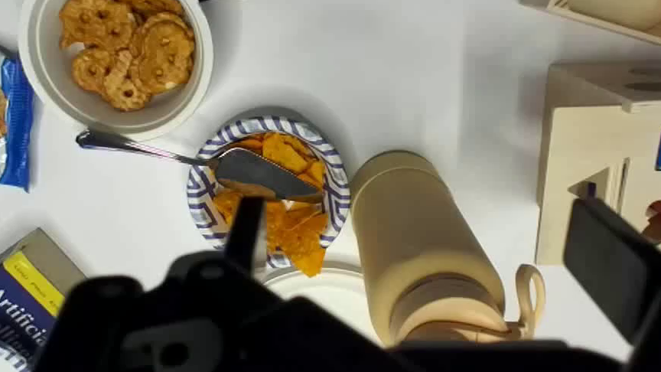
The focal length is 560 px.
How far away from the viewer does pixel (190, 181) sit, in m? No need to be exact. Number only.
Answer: 0.51
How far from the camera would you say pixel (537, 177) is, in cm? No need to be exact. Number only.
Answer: 56
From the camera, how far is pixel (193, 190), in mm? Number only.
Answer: 512
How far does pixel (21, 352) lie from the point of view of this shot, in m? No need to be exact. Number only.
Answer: 0.55
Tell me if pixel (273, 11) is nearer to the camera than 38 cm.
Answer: No.
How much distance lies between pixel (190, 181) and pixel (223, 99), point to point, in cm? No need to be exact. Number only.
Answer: 8
